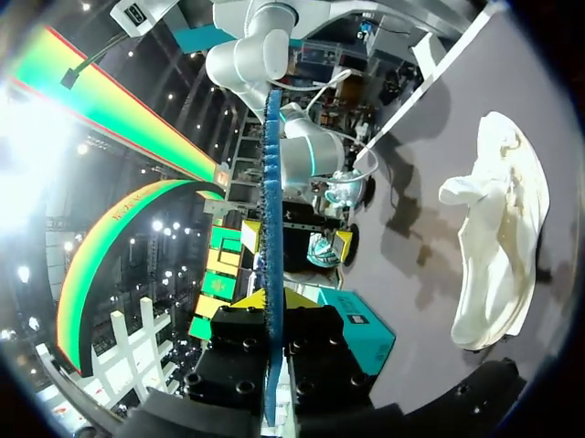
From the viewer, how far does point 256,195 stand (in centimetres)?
235.9

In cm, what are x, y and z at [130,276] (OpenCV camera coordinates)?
(-421.3, 158.0, 377.8)

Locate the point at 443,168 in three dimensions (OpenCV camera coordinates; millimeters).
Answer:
(320, -102, 288)

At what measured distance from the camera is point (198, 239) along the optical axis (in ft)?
21.236

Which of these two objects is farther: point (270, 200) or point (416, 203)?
point (416, 203)

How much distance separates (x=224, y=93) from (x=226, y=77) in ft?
23.322

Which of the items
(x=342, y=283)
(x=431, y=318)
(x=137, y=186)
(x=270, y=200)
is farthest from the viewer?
(x=137, y=186)

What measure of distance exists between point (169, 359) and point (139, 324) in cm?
223.0

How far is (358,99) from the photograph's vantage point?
2.563m

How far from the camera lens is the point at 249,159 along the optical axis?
2377 mm

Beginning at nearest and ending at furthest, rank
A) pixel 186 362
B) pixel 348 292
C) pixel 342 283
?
pixel 348 292 → pixel 342 283 → pixel 186 362

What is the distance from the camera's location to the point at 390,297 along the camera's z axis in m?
0.421

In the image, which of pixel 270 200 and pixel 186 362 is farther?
pixel 186 362

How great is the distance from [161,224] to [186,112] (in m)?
3.396

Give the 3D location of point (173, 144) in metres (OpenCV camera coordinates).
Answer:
(-2.949, -1.927, 4.156)

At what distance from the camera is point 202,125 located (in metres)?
5.362

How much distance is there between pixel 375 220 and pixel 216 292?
24.176ft

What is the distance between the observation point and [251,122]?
2377 mm

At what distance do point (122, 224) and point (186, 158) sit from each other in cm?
257.1

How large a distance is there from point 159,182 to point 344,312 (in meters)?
5.482

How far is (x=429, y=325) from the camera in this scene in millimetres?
247

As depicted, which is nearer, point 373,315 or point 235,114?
point 373,315

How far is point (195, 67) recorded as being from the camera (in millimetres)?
4013
